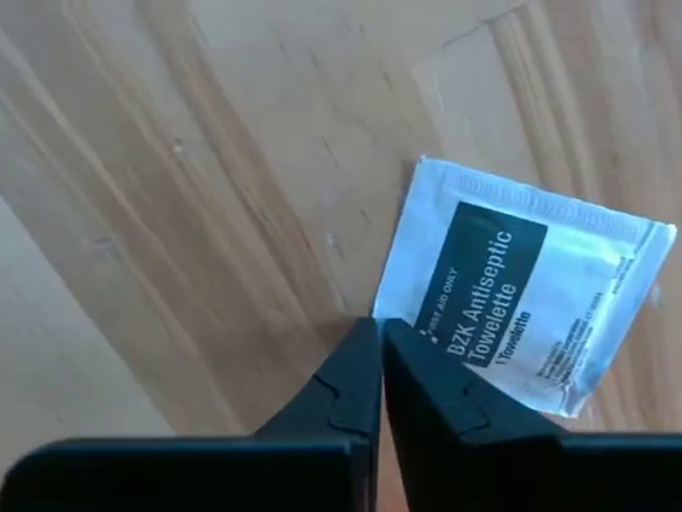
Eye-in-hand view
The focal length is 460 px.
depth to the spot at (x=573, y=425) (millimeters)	118
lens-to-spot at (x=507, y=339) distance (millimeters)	106
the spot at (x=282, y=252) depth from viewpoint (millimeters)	94
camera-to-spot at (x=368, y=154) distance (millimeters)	89
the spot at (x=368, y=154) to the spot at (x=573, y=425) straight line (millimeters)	88
